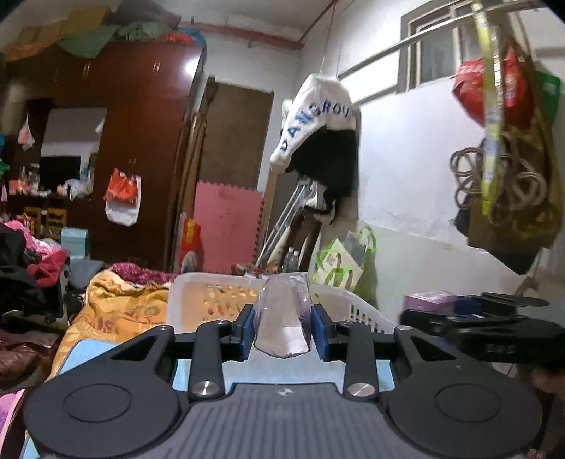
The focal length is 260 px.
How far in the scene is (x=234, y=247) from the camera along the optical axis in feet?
9.281

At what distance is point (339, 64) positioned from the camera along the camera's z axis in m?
1.610

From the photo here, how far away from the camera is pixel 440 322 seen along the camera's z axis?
0.159 m

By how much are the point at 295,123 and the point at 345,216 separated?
0.586 meters

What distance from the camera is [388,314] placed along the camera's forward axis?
1025mm

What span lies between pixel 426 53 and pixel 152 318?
1727 mm

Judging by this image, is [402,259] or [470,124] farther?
[402,259]

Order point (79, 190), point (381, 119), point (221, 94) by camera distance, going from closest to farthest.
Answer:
point (381, 119) → point (79, 190) → point (221, 94)

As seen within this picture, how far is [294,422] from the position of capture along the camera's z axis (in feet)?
0.162

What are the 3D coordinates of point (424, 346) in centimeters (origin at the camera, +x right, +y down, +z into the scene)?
(5.4, 3.7, 8.5)

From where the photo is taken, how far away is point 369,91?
1.260 m

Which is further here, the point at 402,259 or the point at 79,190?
the point at 79,190

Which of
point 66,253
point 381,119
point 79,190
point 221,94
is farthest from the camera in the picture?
point 221,94

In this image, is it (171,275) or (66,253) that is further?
(171,275)

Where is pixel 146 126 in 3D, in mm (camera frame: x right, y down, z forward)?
(-1200, -1088, 1910)

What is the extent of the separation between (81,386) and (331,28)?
2.717m

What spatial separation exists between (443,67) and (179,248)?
2.487 meters

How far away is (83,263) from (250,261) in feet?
6.235

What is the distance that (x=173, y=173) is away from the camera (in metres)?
2.102

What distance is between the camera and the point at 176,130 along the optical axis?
78.86 inches

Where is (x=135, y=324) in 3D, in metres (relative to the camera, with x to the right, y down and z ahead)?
(-0.495, 0.249, 0.764)

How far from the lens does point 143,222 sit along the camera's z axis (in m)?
2.109

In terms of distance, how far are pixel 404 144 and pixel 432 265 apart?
555mm
